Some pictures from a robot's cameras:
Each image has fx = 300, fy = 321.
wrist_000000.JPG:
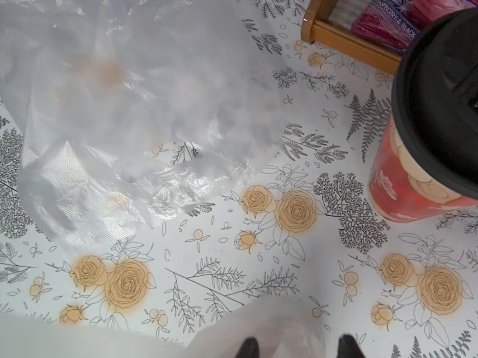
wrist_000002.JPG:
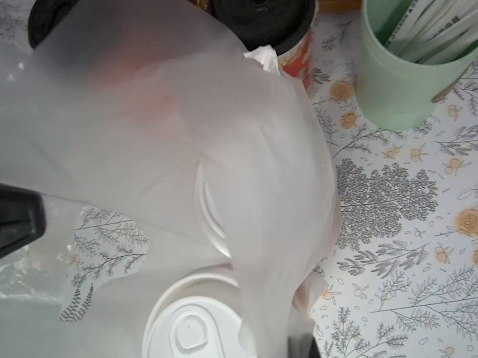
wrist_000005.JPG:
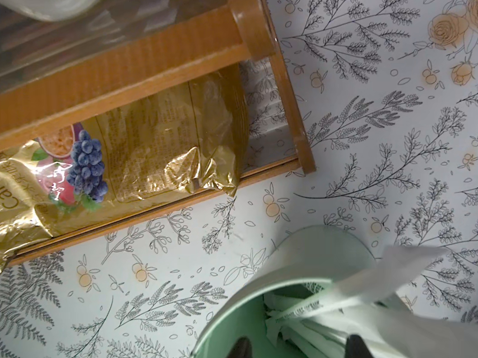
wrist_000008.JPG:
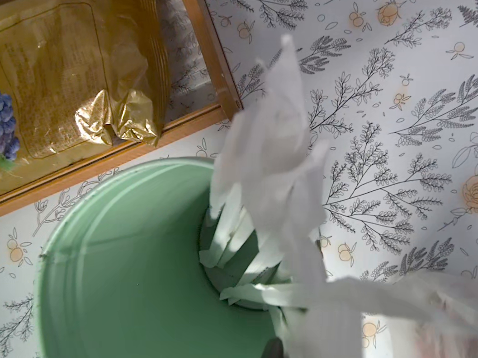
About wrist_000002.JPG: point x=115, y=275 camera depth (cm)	45.4
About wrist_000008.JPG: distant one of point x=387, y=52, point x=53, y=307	point x=387, y=52
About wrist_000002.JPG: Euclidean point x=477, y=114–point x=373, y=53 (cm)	19.7
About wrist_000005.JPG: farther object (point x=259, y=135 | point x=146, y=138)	point x=259, y=135
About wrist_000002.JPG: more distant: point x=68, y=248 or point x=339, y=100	point x=68, y=248
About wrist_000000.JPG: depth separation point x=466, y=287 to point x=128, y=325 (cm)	6.2
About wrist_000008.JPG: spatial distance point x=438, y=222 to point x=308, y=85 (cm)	15.5
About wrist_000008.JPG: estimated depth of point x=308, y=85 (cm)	26.0
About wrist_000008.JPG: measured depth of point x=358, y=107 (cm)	24.7
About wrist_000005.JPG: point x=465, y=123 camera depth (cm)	23.2
